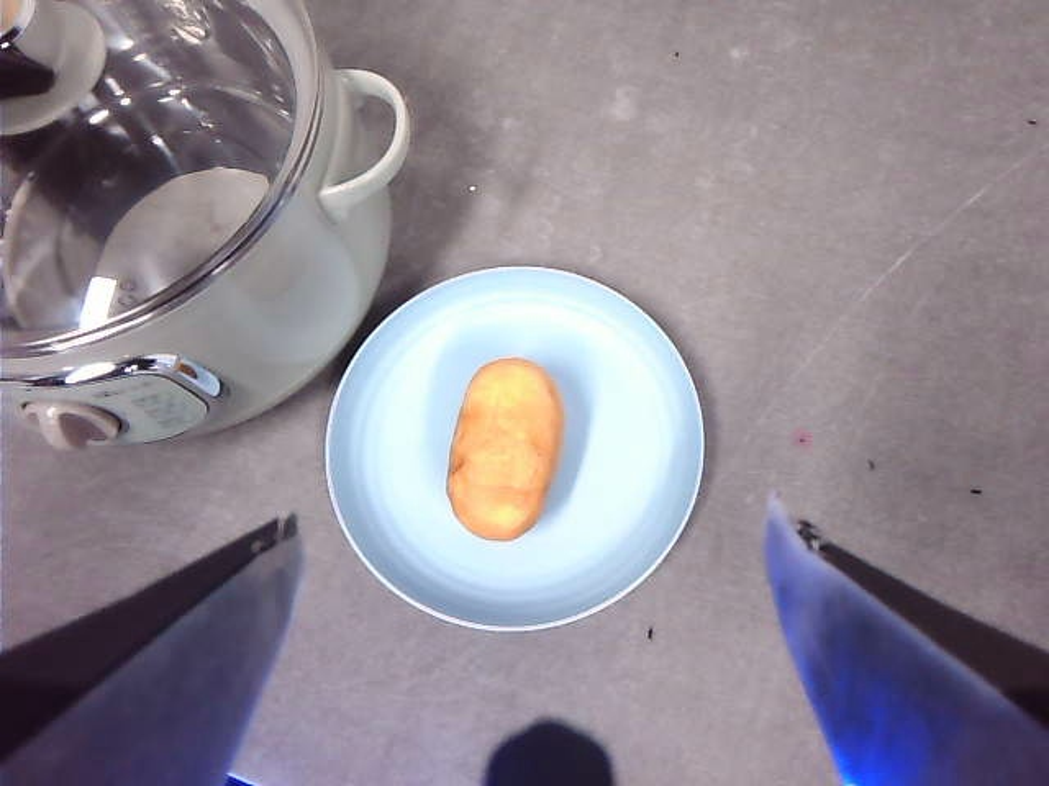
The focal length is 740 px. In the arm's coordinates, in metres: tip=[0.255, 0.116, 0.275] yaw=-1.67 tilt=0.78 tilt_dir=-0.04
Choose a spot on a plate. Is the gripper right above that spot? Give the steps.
Plate: at (630, 395)
Where the gripper would land: (557, 648)
Gap right in the picture ≈ 0.041 m
Gap up in the picture ≈ 0.134 m
Picture right, in the arm's axes = (cos(yaw), sin(yaw)) = (cos(-1.67), sin(-1.67)) = (-0.099, -0.995)
Picture up, in the arm's axes = (-sin(yaw), cos(yaw)) = (0.995, -0.099)
Move = gap right × picture right + gap up × picture up = 0.041 × (-0.099, -0.995) + 0.134 × (0.995, -0.099) = (0.129, -0.054) m
New position = tip + move = (0.255, 0.116) + (0.129, -0.054) = (0.384, 0.062) m
Distance to move = √(0.129² + (-0.054)²) = 0.140 m
Lined up (within 0.02 m)? 0.140 ≥ 0.02, so no
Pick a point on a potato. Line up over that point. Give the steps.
Potato: at (504, 447)
Where the gripper would land: (557, 648)
Gap right in the picture ≈ -0.025 m
Gap up in the picture ≈ 0.086 m
Picture right, in the arm's axes = (cos(yaw), sin(yaw)) = (cos(-1.67), sin(-1.67)) = (-0.099, -0.995)
Picture up, in the arm's axes = (-sin(yaw), cos(yaw)) = (0.995, -0.099)
Move = gap right × picture right + gap up × picture up = -0.025 × (-0.099, -0.995) + 0.086 × (0.995, -0.099) = (0.088, 0.016) m
New position = tip + move = (0.255, 0.116) + (0.088, 0.016) = (0.343, 0.132) m
Distance to move = √(0.088² + 0.016²) = 0.089 m
Lined up already (within 0.02 m)? 0.089 ≥ 0.02, so no
